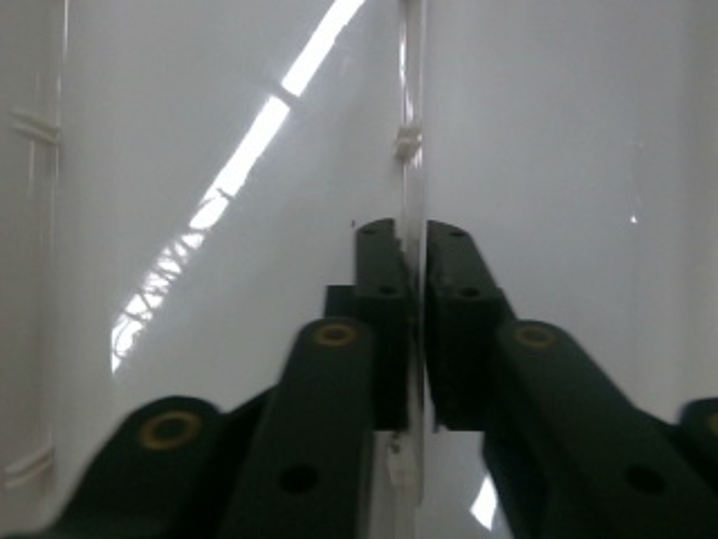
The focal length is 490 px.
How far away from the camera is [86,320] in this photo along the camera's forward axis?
11.2cm

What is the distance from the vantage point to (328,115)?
0.12m

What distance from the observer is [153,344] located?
11.3 centimetres

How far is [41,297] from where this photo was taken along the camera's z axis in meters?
0.11

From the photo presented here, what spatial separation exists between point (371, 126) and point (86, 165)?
6.6 cm

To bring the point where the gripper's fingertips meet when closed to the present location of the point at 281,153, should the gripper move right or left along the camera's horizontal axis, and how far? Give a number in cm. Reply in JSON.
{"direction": "left", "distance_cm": 2.7}

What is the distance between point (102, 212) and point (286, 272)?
0.143 feet

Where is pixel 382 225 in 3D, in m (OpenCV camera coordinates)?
(0.005, -0.010, 0.112)

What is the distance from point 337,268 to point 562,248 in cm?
5.5

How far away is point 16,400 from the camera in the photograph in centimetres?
10.2

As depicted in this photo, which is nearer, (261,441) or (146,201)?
(261,441)

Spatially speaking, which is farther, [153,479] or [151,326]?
[151,326]

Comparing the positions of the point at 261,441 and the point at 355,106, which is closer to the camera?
the point at 261,441

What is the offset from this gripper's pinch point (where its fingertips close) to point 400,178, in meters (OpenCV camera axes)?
(0.001, -0.017, 0.008)

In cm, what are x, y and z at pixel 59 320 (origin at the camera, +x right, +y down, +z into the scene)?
(-6.7, 1.1, 11.2)

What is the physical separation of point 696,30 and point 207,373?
0.15m

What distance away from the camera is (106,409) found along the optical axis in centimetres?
11.2

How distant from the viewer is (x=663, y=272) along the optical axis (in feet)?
0.39

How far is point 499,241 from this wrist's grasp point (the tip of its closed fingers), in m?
0.03

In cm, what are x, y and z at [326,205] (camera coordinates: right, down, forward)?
(-0.7, -1.5, 11.5)

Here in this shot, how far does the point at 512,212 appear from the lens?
0.382 ft

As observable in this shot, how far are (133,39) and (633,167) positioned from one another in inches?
4.84

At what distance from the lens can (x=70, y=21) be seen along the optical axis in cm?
11.2

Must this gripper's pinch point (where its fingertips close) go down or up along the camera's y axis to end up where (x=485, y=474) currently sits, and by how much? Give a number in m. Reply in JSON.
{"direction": "down", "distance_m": 0.054}

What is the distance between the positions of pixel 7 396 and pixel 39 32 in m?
0.08
